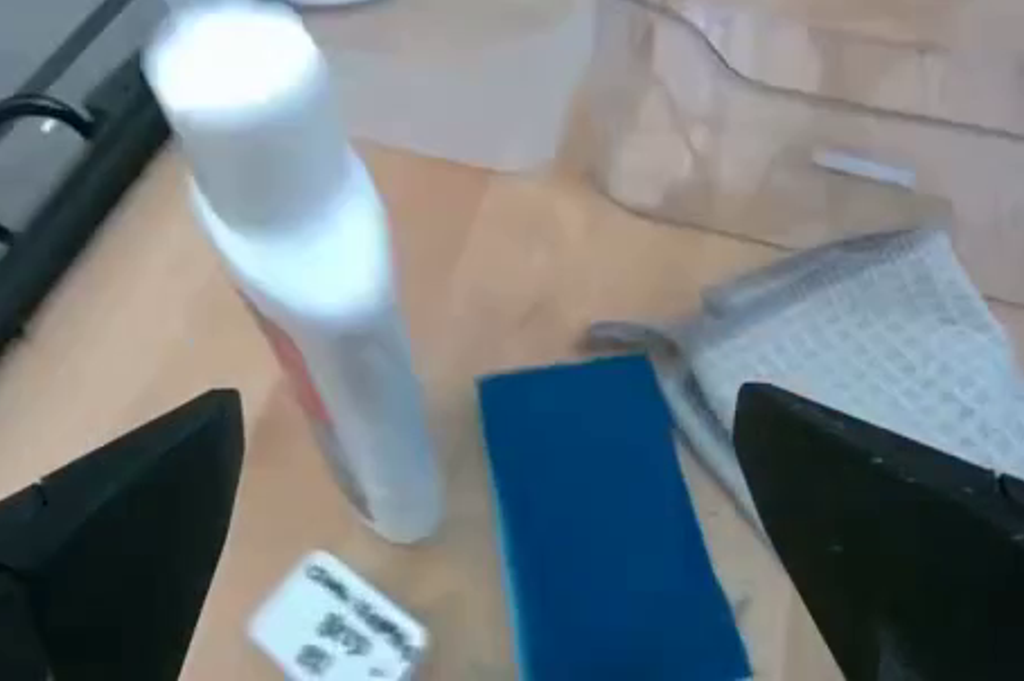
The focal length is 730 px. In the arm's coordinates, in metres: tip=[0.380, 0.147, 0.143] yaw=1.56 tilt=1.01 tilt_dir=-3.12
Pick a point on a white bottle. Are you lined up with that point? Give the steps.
White bottle: pixel (283, 188)
Spot straight below the gripper: (481, 637)
Error right in the picture ≈ -0.029 m
Error up in the picture ≈ 0.030 m
Picture right, in the arm's axes = (cos(yaw), sin(yaw)) = (cos(1.56), sin(1.56)) = (0.011, 1.000)
Picture up, in the arm's axes = (-sin(yaw), cos(yaw)) = (-1.000, 0.011)
Move = error right × picture right + error up × picture up = -0.029 × (0.011, 1.000) + 0.030 × (-1.000, 0.011) = (-0.030, -0.029) m
Target = tip + move = (0.380, 0.147) + (-0.030, -0.029) = (0.350, 0.118) m
Distance to move = √((-0.030)² + (-0.029)²) = 0.042 m
Lined up (within 0.02 m)? 0.042 ≥ 0.02, so no
